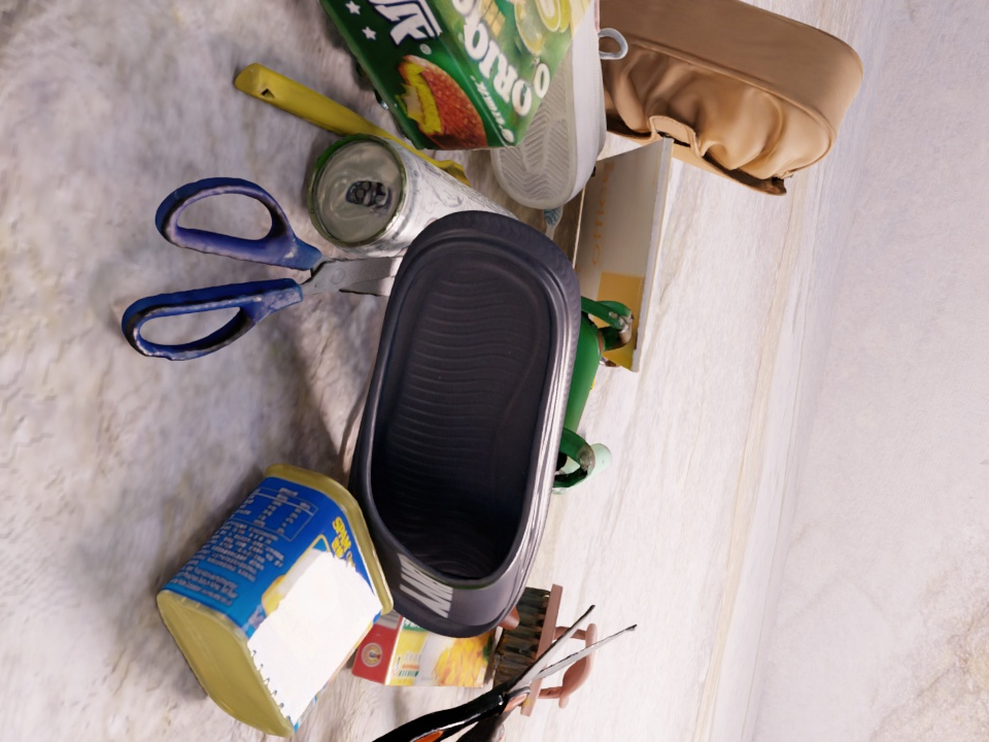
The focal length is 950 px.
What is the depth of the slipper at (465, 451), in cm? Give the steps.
Edge pixels: (506, 216), (425, 629)
True span across the line of sight ≈ 20.6 cm
Apparent span = √((506 − 425)² + (629 − 216)²) = 421 px
Distance from the camera = focal length × true span ÷ apparent span = 950 × 20.6 ÷ 421 = 46.5 cm
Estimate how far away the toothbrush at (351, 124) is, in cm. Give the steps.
Edge pixels: (239, 72), (470, 183)
True span across the line of sight ≈ 13.0 cm
Apparent span = √((470 − 239)² + (183 − 72)²) = 256 px
Distance from the camera = focal length × true span ÷ apparent span = 950 × 13.0 ÷ 256 = 48.2 cm
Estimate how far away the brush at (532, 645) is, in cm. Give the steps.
Edge pixels: (530, 587), (530, 715)
True span across the line of sight ≈ 9.8 cm
Apparent span = 715 − 587 = 128 px
Distance from the camera = focal length × true span ÷ apparent span = 950 × 9.8 ÷ 128 = 72.7 cm
